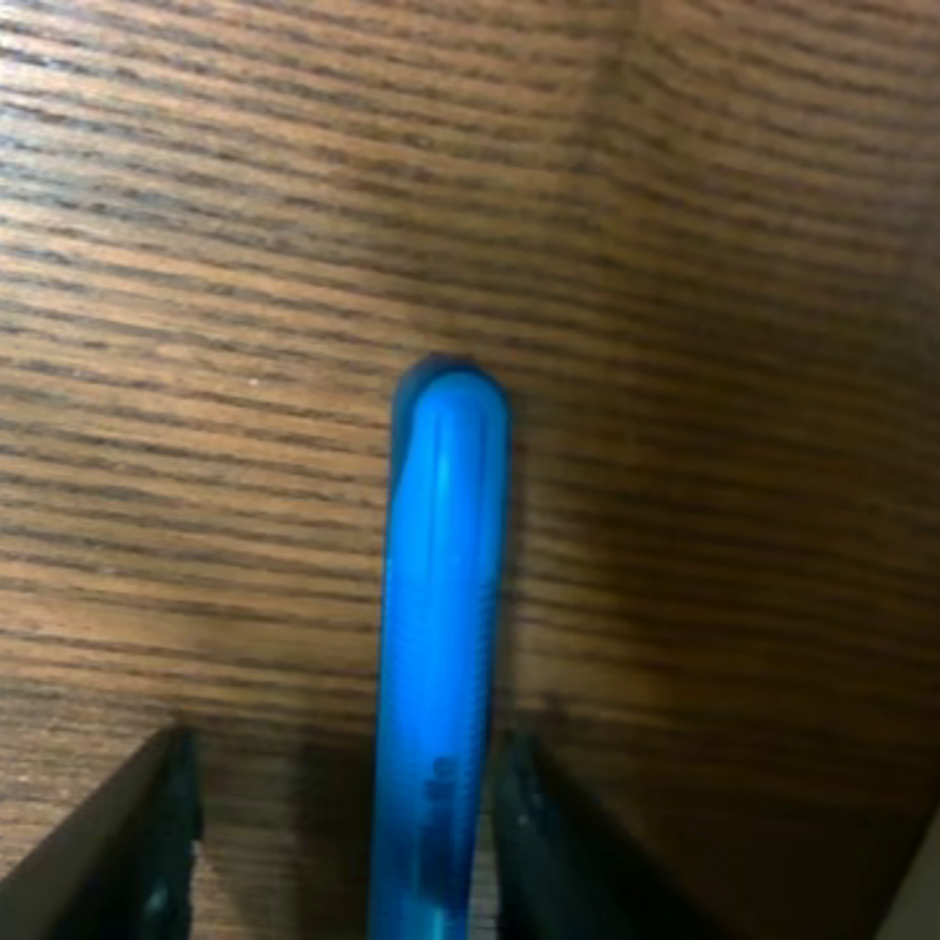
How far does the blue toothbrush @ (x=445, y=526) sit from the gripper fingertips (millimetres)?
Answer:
About 33 millimetres from the blue toothbrush @ (x=445, y=526).
